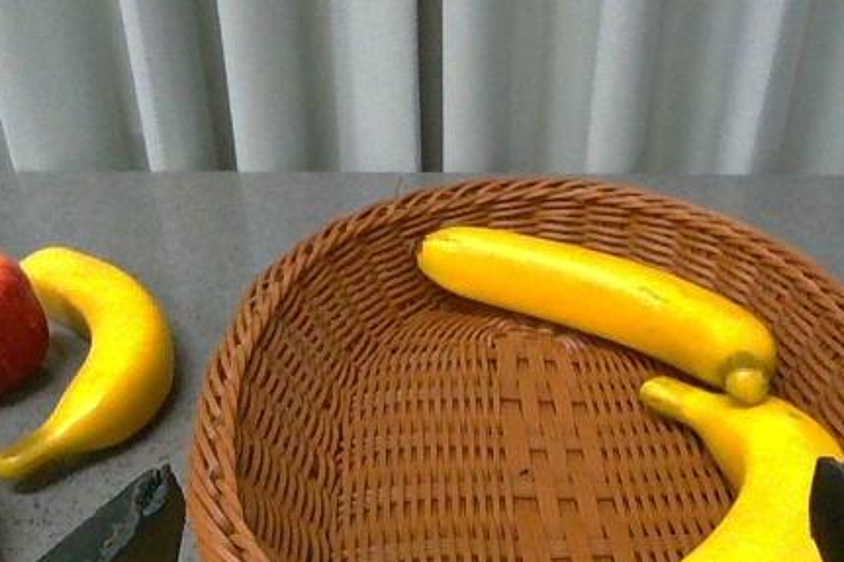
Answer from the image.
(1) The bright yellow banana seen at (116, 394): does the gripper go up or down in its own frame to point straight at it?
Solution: down
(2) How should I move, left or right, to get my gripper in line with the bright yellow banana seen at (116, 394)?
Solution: left
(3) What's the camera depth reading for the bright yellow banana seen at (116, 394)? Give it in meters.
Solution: 0.341
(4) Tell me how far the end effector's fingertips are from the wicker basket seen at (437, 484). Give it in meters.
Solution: 0.219
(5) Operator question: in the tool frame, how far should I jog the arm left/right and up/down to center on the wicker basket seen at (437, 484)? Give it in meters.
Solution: right 0.002; down 0.149
